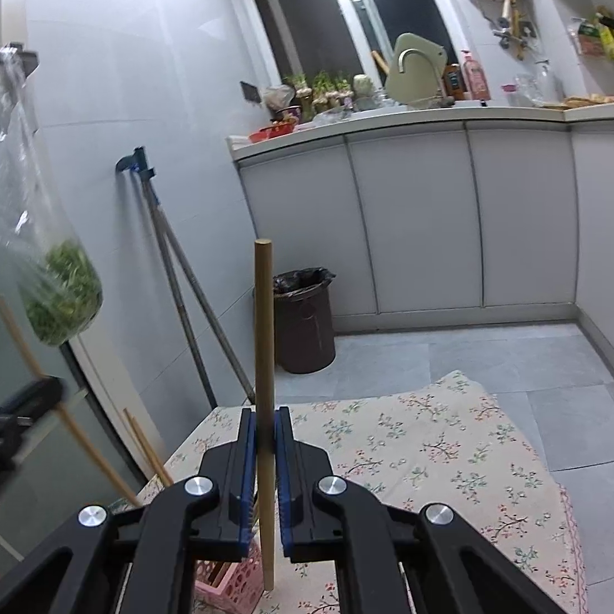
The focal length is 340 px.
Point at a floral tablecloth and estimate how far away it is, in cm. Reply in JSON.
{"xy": [437, 468], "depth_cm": 38.3}
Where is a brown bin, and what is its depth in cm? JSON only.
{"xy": [305, 320], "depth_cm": 108.2}
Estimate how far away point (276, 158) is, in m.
1.08
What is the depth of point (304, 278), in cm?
120.7
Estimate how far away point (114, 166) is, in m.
0.64
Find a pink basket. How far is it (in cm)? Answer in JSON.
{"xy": [234, 586], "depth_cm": 25.4}
